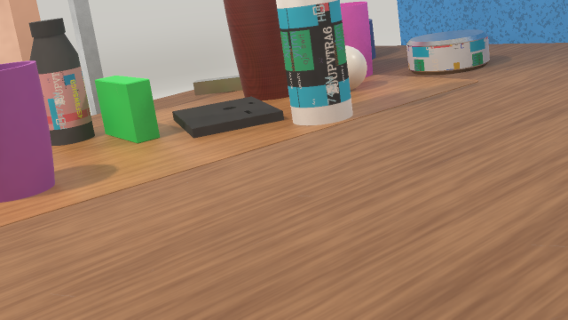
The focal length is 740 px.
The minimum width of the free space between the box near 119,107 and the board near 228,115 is 1.0 in.
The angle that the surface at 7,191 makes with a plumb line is 8°.
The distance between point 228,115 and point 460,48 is 10.1 in.
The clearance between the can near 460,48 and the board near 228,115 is 7.0 in.
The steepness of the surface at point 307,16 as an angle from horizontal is 90°.
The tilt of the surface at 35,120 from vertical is 2°.
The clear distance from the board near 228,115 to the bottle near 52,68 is 3.0 in.
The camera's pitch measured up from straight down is 76°.
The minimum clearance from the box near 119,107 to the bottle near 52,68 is 0.4 in.
